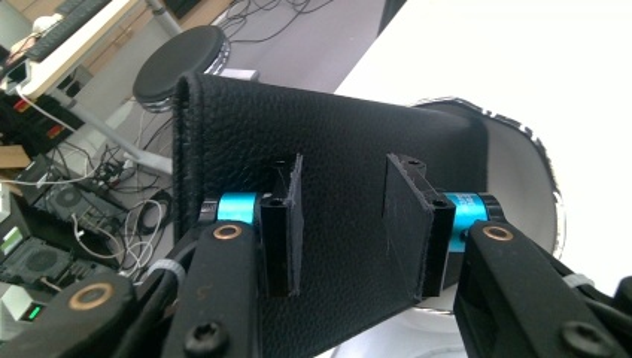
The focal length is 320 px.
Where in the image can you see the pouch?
(336, 127)

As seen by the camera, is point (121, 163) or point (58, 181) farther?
point (121, 163)

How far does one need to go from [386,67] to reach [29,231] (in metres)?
1.302

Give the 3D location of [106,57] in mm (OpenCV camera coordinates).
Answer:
(-928, -539, 1420)

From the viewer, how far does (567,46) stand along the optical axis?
1.013 feet

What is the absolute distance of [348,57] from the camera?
146.4 cm

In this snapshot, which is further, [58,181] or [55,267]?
[58,181]

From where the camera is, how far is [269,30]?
1.892m

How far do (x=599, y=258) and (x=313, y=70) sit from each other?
142.8 centimetres

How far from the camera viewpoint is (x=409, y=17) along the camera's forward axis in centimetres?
42.9

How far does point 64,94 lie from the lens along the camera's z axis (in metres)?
1.265

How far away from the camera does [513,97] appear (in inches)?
11.86

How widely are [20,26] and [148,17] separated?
0.497 meters

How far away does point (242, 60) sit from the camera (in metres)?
1.823

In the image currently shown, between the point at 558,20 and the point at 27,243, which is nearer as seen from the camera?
the point at 558,20

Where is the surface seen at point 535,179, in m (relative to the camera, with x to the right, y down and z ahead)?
(0.126, 0.000, 0.185)

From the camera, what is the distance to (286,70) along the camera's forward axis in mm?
1595

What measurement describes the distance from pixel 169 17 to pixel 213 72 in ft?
2.975

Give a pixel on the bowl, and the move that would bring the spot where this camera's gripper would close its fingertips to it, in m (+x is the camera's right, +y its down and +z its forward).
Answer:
[522,179], offset (0.114, -0.007, 0.079)
